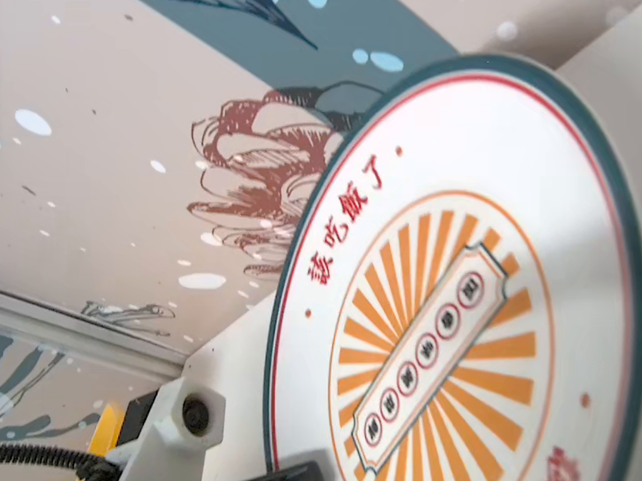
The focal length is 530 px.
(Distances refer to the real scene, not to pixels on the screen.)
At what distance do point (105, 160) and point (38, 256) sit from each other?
240 mm

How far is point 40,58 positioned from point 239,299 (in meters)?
0.271

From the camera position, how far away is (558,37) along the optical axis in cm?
21.4

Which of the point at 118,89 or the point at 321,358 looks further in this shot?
the point at 118,89

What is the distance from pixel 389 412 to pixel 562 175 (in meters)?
0.095

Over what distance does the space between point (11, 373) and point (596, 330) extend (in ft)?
2.458

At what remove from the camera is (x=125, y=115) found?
0.353 meters

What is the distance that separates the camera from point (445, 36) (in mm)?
234

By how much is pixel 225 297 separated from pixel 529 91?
0.446 meters

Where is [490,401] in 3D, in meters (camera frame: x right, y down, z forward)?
(0.047, 0.041, 0.137)

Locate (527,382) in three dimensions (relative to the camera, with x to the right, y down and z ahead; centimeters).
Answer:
(5.3, 3.4, 12.5)

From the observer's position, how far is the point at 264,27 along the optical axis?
264 millimetres

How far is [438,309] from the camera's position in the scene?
16.4 centimetres

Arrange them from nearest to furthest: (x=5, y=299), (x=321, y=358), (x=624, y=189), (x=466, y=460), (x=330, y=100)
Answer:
(x=624, y=189) < (x=466, y=460) < (x=321, y=358) < (x=330, y=100) < (x=5, y=299)

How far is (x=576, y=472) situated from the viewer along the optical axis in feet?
0.327

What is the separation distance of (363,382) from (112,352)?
2.048 ft

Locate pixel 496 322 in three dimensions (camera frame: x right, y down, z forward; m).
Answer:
(0.050, 0.022, 0.142)

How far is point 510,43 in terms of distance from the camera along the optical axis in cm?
22.4

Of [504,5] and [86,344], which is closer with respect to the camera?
[504,5]

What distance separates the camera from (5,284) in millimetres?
671

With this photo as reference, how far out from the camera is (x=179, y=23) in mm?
279

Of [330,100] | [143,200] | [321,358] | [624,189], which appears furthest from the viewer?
[143,200]

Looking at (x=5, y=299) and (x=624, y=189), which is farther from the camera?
(x=5, y=299)
